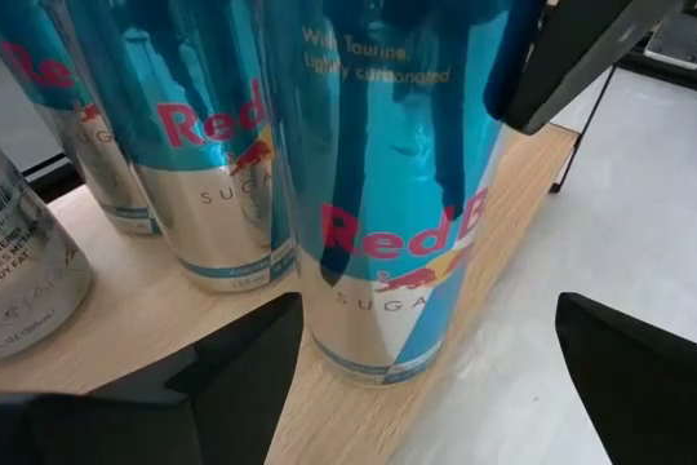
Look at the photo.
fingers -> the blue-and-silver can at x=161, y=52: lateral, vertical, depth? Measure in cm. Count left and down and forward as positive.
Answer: [6.1, -6.2, 0.4]
